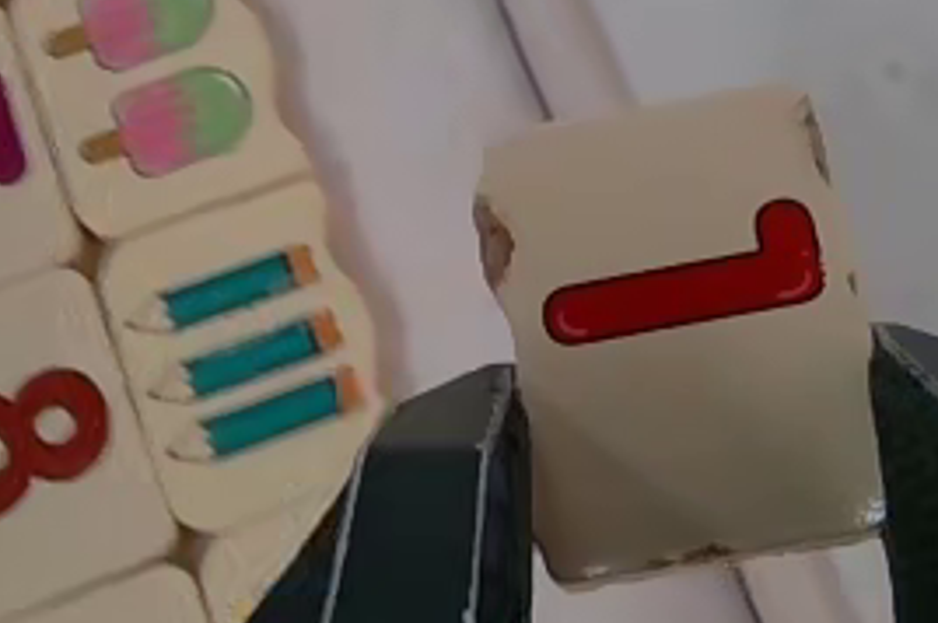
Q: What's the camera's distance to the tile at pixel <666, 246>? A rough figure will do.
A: approximately 0.10 m
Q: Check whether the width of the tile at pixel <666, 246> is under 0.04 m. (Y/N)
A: Y
